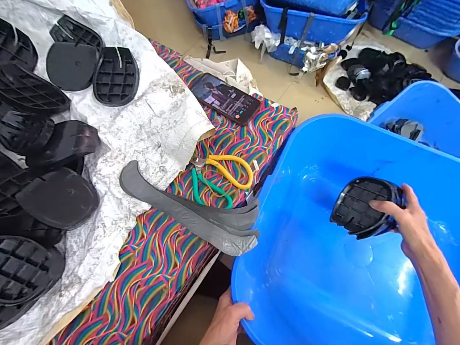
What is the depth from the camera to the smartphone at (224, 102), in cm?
45.8
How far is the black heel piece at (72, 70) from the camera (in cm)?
43.3
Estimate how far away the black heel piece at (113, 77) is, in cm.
44.2
